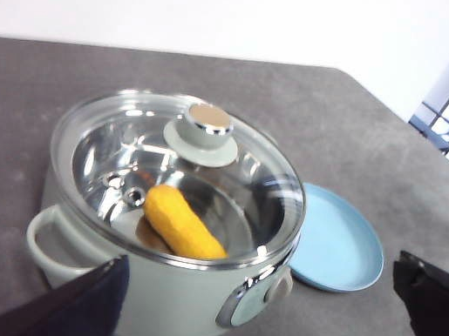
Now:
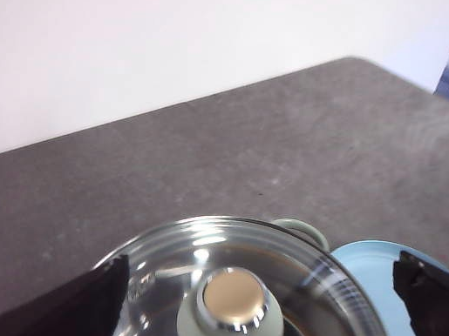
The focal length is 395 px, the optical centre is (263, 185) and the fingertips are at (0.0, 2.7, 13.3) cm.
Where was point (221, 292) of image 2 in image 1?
[202, 113]
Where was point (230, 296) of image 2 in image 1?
[208, 117]
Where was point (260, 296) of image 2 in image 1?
[227, 124]
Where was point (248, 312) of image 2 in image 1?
[217, 127]
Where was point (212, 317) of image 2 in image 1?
[192, 121]
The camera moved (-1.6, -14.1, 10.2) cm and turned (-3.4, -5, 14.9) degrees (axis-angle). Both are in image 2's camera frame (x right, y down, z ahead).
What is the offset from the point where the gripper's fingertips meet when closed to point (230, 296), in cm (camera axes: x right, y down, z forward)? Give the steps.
Same point in image 1: (208, 117)
Lens distortion: small
With the camera's turn undone = (208, 117) rotated by (3.4, 5, -14.9) degrees = (223, 106)
Shift in y = 106 − 296 = -190 px
Pixels from centre = 106 − 185 = -79 px
Depth = (focal length × move down − pixels from centre × move ahead) ÷ shift = (395 × (-14.1) − (-79) × 10.2) ÷ (-190) = (-5569.5 − (-805.8)) ÷ (-190) = -4763.7 ÷ (-190) = 25.1 cm
Right of the camera = (x − centre x) × depth ÷ focal length = (230 − 263) × 25.1 ÷ 395 = -2.1 cm
Down from the camera = (y − centre y) × depth ÷ focal length = (296 − 185) × 25.1 ÷ 395 = 7.1 cm
Offset = (right, down, depth) − fingertips = (-2.1, 7.1, 25.1) − (0.0, 2.7, 13.3) = (-2.1, 4.4, 11.8) cm
Would closing now pinch that exact spot? no
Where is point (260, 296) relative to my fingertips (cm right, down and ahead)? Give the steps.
Same point in image 1: (227, 124)
Lens distortion: small
With the camera's turn undone = (227, 124) rotated by (3.4, 5, -14.9) degrees = (243, 107)
Shift in y = 107 − 296 = -189 px
Pixels from centre = 107 − 185 = -78 px
Depth = (focal length × move down − pixels from centre × move ahead) ÷ shift = (395 × (-14.1) − (-78) × 10.2) ÷ (-189) = (-5569.5 − (-795.6)) ÷ (-189) = -4773.9 ÷ (-189) = 25.3 cm
Right of the camera = (x − centre x) × depth ÷ focal length = (260 − 263) × 25.3 ÷ 395 = -0.2 cm
Down from the camera = (y − centre y) × depth ÷ focal length = (296 − 185) × 25.3 ÷ 395 = 7.1 cm
Offset = (right, down, depth) − fingertips = (-0.2, 7.1, 25.3) − (0.0, 2.7, 13.3) = (-0.2, 4.4, 12.0) cm
Would closing now pinch that exact spot? no
